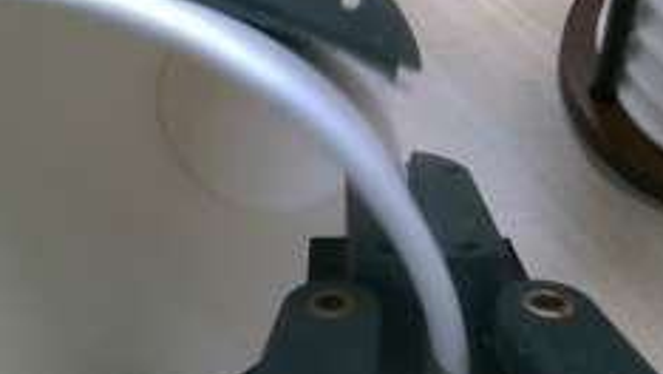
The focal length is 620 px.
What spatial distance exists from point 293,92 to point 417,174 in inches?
1.45

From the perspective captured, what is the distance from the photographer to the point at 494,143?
0.630 feet

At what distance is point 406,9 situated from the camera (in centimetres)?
22.4

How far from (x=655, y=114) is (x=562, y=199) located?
35 mm

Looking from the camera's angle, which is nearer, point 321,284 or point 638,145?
point 321,284

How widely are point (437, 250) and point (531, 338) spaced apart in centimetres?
1.6

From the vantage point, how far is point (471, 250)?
0.081 m

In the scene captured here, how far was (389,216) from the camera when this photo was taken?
0.245ft

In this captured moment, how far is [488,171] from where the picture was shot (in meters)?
0.188

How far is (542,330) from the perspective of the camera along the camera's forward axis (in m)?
0.066

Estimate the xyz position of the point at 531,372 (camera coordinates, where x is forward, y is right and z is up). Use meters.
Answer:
(0.062, 0.020, -0.019)

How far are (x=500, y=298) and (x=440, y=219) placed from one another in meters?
0.018

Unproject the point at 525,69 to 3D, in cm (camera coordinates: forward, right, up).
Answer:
(20.2, 6.5, 3.9)

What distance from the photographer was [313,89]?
0.240 feet

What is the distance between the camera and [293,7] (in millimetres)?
93

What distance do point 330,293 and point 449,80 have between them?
0.481 feet

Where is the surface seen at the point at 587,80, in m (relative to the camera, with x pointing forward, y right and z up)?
(0.182, 0.077, 0.032)

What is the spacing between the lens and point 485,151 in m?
0.191
